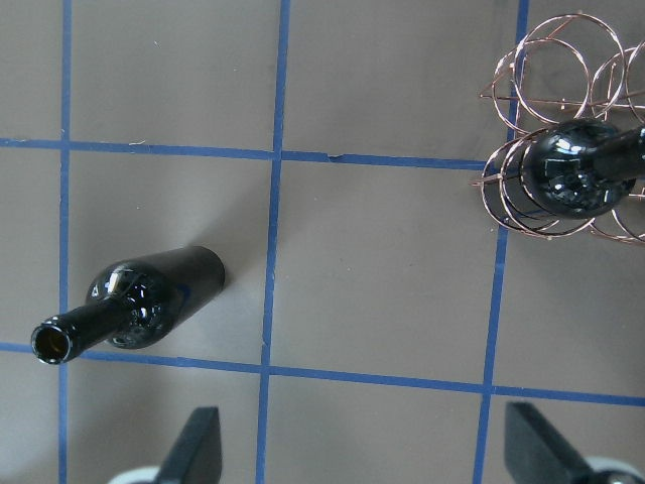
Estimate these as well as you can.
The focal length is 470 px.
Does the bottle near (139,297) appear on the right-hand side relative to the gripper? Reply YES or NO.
NO.

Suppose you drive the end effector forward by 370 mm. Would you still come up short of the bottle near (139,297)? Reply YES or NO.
NO.

